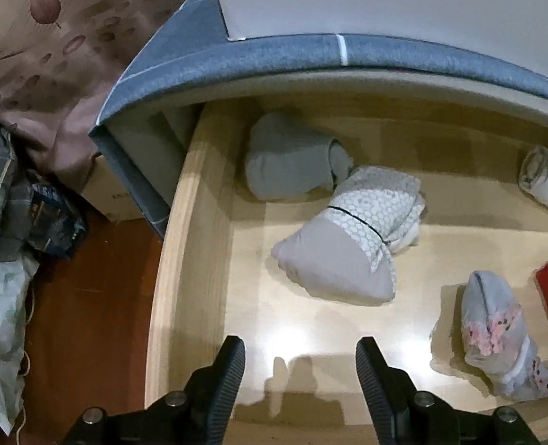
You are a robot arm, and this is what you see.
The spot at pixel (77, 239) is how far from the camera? 67.9 cm
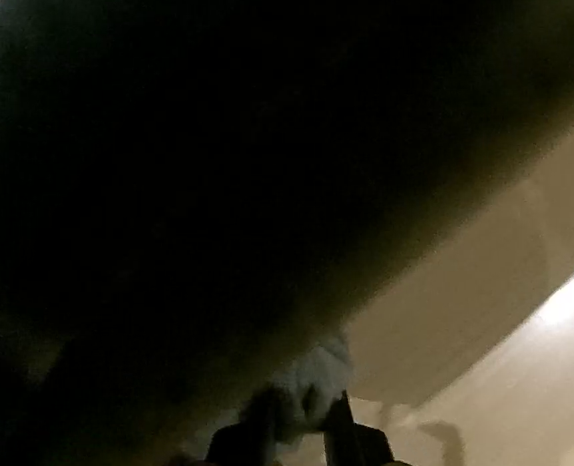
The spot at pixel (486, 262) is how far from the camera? 13.6 cm
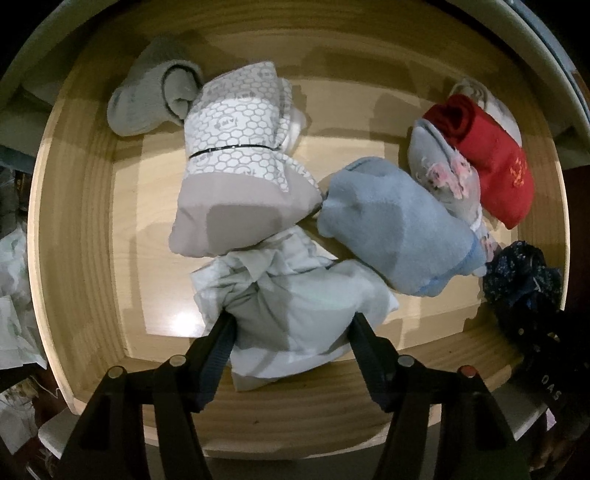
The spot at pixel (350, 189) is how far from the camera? 10.2 cm
